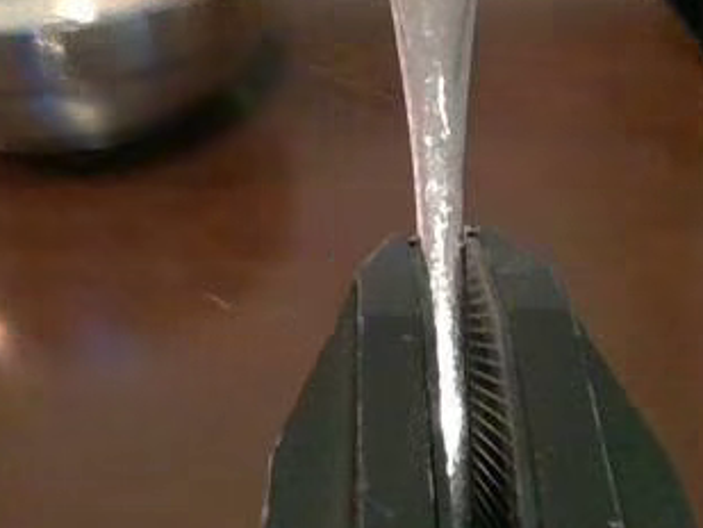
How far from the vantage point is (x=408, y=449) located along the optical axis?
0.240ft

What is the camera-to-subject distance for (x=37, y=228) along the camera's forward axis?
0.255 m

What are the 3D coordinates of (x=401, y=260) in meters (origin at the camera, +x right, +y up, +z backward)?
(0.005, 0.000, -0.093)

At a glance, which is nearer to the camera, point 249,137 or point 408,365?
point 408,365

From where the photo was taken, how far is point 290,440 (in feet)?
0.250

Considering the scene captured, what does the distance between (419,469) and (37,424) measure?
0.158 meters

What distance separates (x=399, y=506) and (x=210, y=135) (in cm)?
22.9

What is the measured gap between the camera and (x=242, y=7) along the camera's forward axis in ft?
0.859

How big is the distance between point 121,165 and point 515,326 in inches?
8.28

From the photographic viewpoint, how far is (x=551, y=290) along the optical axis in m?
0.089

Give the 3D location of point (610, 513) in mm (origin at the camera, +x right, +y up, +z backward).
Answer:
(19, -18, -70)

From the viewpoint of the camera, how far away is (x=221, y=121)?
11.49 inches

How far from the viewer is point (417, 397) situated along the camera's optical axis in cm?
7.8

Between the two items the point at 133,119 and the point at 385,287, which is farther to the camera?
the point at 133,119

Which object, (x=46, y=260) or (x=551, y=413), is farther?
(x=46, y=260)

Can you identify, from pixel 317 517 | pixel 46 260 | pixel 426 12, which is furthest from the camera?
pixel 46 260

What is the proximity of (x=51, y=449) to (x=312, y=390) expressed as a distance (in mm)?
141

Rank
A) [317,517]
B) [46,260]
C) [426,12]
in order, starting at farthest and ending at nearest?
1. [46,260]
2. [426,12]
3. [317,517]

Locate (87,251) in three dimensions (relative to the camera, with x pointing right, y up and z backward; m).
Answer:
(-0.071, 0.004, -0.248)

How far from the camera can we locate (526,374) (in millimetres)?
79

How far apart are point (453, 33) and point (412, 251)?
0.101ft

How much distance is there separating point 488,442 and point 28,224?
0.675 ft

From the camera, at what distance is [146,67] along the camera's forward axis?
25.7 centimetres
